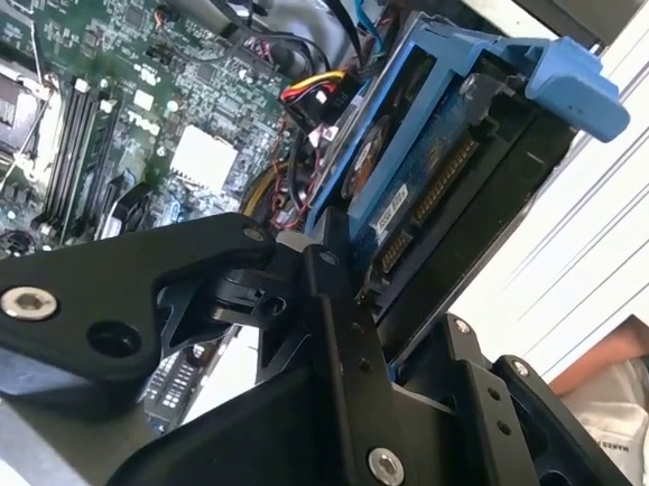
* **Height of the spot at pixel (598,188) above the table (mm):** 0
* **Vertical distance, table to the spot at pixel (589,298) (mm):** 0
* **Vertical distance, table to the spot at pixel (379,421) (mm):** 323
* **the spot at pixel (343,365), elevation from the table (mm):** 313
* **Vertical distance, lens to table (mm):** 370
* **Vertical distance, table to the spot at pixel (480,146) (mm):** 272
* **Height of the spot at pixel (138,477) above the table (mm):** 338
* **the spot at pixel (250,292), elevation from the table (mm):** 285
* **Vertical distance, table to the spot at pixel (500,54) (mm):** 254
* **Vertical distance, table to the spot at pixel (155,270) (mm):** 303
